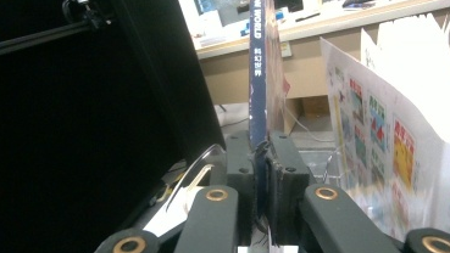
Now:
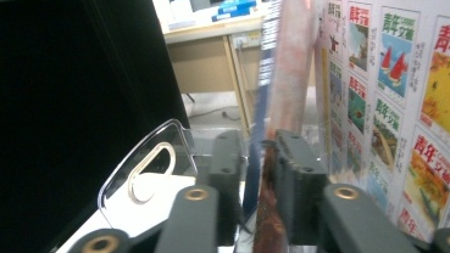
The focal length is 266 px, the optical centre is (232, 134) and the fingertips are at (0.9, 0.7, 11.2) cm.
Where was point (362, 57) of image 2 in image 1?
[360, 116]
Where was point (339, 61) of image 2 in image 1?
[346, 110]
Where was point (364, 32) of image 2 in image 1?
[359, 99]
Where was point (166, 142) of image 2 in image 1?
[211, 164]
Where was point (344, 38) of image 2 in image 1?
[348, 96]
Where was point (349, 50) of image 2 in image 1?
[352, 106]
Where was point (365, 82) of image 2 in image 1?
[363, 133]
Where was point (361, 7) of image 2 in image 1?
[356, 83]
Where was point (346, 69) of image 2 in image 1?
[352, 118]
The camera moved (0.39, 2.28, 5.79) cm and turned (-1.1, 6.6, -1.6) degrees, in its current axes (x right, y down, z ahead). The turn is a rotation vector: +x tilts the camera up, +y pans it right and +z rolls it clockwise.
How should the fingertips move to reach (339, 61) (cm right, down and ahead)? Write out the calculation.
Match in image 1: (346, 110)
Lens distortion: small
Without the rotation = (346, 110) rotated by (1.1, -6.6, 1.6) degrees = (312, 109)
Shift in y = 109 − 61 = 48 px
Pixels from centre = 109 − 134 = -25 px
Depth = (focal length × move down − pixels from centre × move ahead) ÷ shift = (266 × 2.28 − (-25) × 5.79) ÷ 48 = (606.48 − (-144.75)) ÷ 48 = 751.23 ÷ 48 = 15.7 cm
Right of the camera = (x − centre x) × depth ÷ focal length = (339 − 232) × 15.7 ÷ 266 = 6.3 cm
Down from the camera = (y − centre y) × depth ÷ focal length = (61 − 134) × 15.7 ÷ 266 = -4.3 cm
From the fingertips = (right, down, depth) − fingertips = (6.3, -4.3, 15.7) − (0.9, 0.7, 11.2) = (5.4, -5.0, 4.5) cm
Between the fingers? no
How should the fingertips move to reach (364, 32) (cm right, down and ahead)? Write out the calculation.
Match in image 1: (359, 99)
Lens distortion: small
Without the rotation = (359, 99) rotated by (1.1, -6.6, 1.6) degrees = (324, 99)
Shift in y = 99 − 32 = 67 px
Pixels from centre = 99 − 134 = -35 px
Depth = (focal length × move down − pixels from centre × move ahead) ÷ shift = (266 × 2.28 − (-35) × 5.79) ÷ 67 = (606.48 − (-202.65)) ÷ 67 = 809.13 ÷ 67 = 12.1 cm
Right of the camera = (x − centre x) × depth ÷ focal length = (364 − 232) × 12.1 ÷ 266 = 6.0 cm
Down from the camera = (y − centre y) × depth ÷ focal length = (32 − 134) × 12.1 ÷ 266 = -4.6 cm
From the fingertips = (right, down, depth) − fingertips = (6.0, -4.6, 12.1) − (0.9, 0.7, 11.2) = (5.1, -5.3, 0.9) cm
Between the fingers? no
